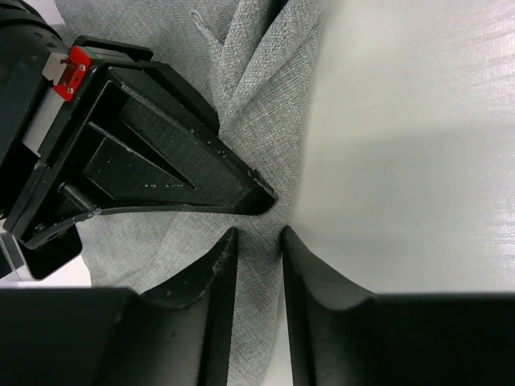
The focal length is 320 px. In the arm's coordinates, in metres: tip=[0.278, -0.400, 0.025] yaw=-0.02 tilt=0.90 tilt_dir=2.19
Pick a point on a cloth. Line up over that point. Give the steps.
Cloth: at (249, 64)
Going straight down, the gripper lands at: (258, 233)
Offset right in the picture ≈ -0.001 m
Offset up in the picture ≈ 0.075 m
Picture right, in the arm's axes = (cos(yaw), sin(yaw)) = (cos(-0.02), sin(-0.02)) = (1.000, -0.020)
Picture up, in the arm's axes = (-sin(yaw), cos(yaw)) = (0.020, 1.000)
Move = offset right · picture right + offset up · picture up = -0.001 · (1.000, -0.020) + 0.075 · (0.020, 1.000) = (0.001, 0.075) m
New position = tip + move = (0.278, -0.400) + (0.001, 0.075) = (0.279, -0.325) m
Length of the move = √(0.001² + 0.075²) = 0.075 m
Lined up to begin with (within 0.02 m)? 0.075 ≥ 0.02, so no
